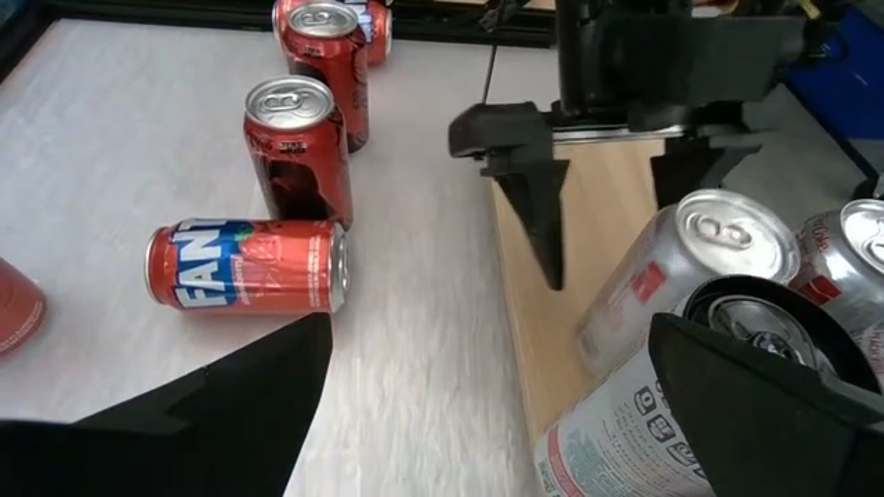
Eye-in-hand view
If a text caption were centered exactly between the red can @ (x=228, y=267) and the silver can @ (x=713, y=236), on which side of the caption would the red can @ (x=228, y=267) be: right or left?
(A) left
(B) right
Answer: (A) left
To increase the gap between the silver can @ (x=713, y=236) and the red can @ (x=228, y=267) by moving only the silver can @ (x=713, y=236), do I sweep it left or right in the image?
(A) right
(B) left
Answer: (A) right
